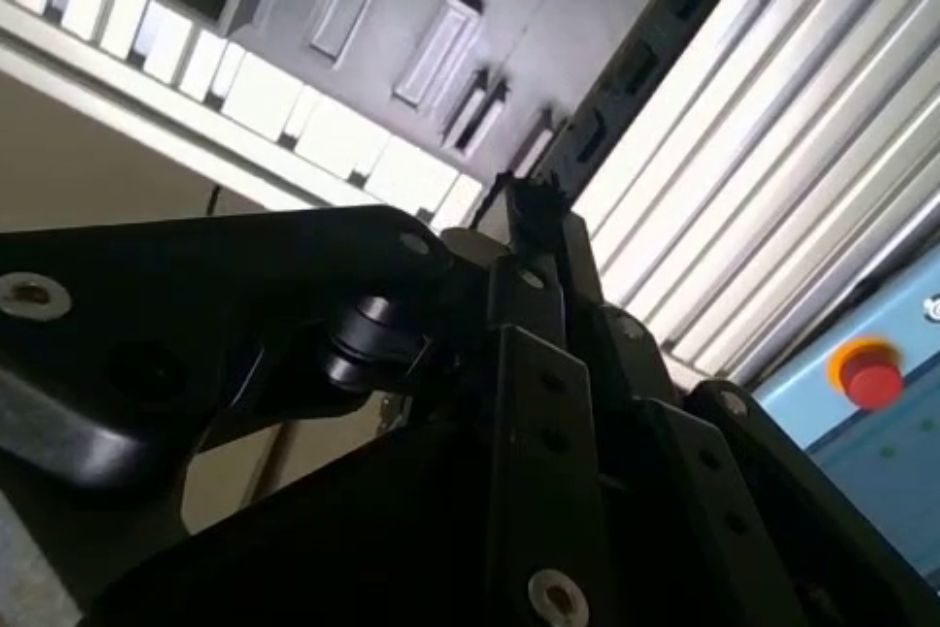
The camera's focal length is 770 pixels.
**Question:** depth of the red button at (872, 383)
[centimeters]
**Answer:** 38.8 centimeters

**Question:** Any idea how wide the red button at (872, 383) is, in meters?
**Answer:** 0.027 meters

